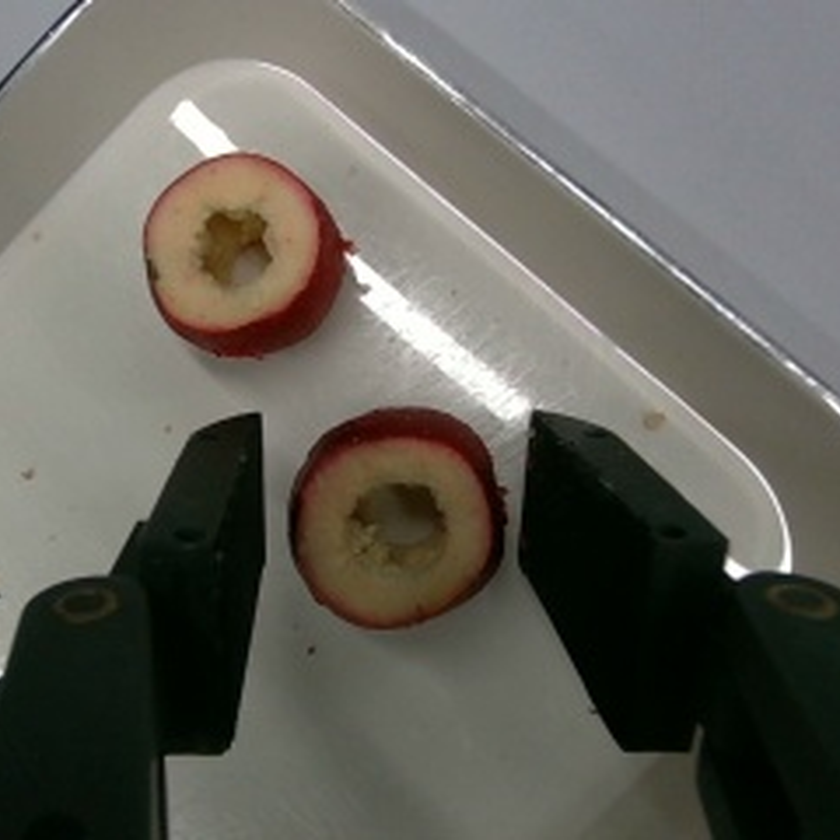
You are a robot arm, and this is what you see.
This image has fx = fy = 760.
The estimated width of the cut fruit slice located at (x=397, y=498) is 2.8 cm.
